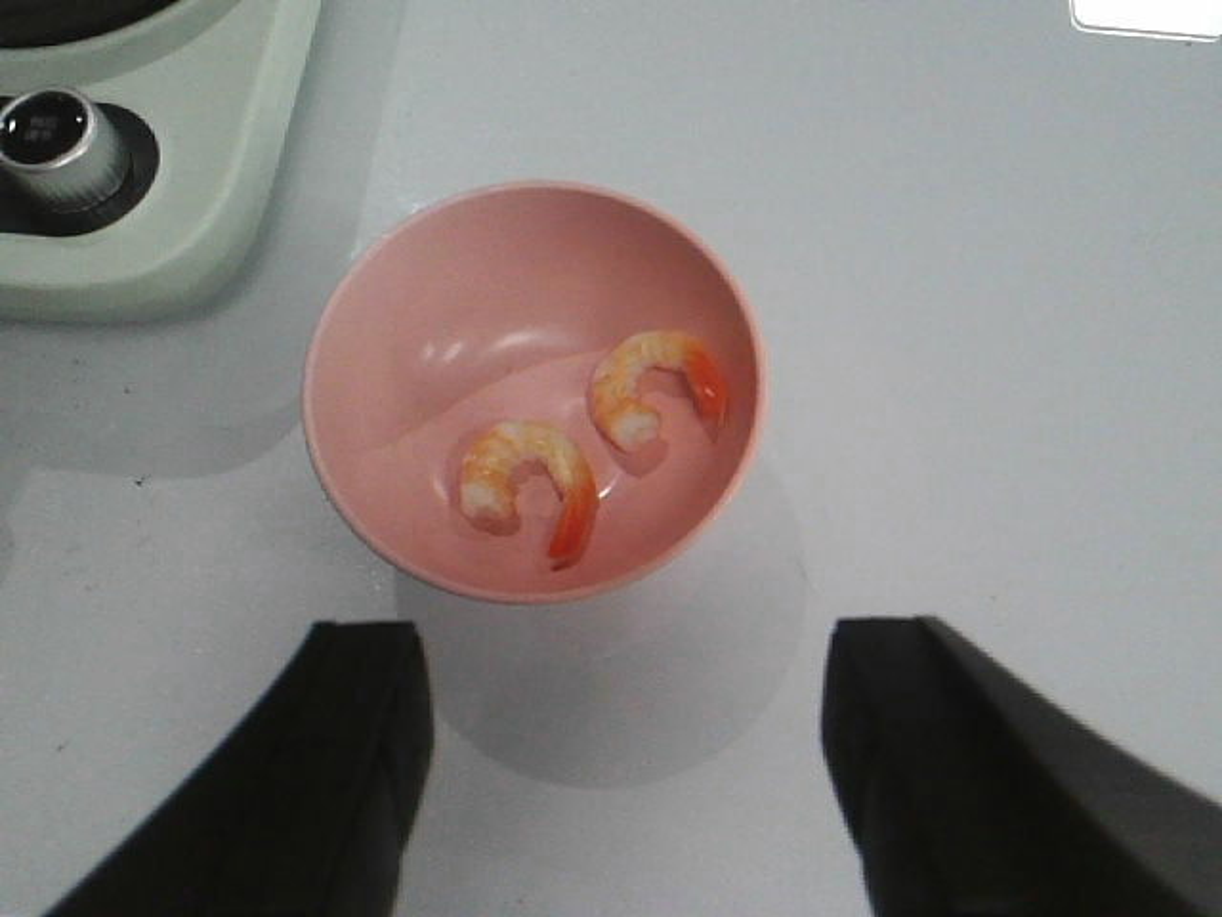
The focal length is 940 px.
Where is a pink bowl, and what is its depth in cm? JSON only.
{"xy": [478, 316], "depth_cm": 32.1}
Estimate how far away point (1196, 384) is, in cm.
33.7
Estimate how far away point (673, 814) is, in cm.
28.6
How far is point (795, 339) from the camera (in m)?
0.345
